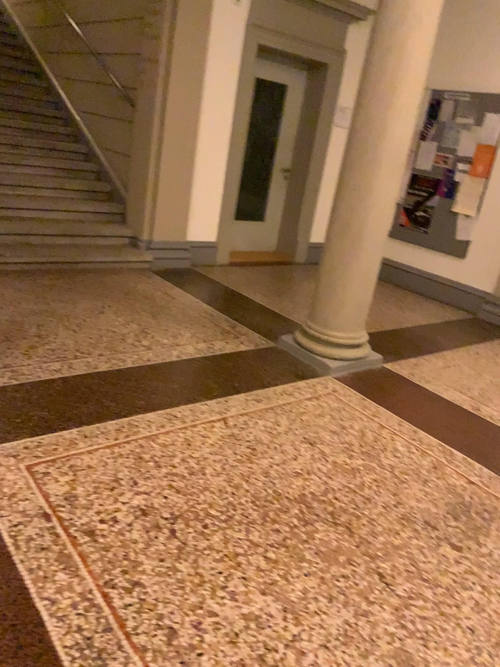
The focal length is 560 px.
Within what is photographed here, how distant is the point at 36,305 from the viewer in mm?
3906

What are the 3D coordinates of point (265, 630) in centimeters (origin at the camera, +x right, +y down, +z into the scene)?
(5, 91, 165)

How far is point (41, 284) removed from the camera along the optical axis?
438 centimetres

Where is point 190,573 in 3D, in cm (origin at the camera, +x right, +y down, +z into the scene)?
(-19, 81, 182)

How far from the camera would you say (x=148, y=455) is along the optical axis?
239 cm

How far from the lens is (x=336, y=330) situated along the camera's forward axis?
3.69m

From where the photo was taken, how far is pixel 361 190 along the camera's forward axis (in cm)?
337

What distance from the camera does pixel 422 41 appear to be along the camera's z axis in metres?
3.11

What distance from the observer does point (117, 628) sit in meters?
1.58

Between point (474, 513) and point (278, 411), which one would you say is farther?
point (278, 411)

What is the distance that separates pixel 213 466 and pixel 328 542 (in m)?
0.59

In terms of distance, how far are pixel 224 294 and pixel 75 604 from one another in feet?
11.2

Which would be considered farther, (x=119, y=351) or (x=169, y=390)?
(x=119, y=351)

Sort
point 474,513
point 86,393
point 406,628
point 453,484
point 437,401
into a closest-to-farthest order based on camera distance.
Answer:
point 406,628 → point 474,513 → point 453,484 → point 86,393 → point 437,401

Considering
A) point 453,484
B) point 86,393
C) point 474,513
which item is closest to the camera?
point 474,513

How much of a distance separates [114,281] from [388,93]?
2643mm

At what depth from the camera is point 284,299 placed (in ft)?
16.3

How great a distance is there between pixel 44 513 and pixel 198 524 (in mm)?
545

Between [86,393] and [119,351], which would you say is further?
[119,351]

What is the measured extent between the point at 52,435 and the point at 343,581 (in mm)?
1343

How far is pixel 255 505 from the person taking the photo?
2.20 m

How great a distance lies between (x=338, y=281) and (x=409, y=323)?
1.64 meters

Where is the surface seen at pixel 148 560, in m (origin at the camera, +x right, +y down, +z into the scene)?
(-0.33, 0.77, 1.84)
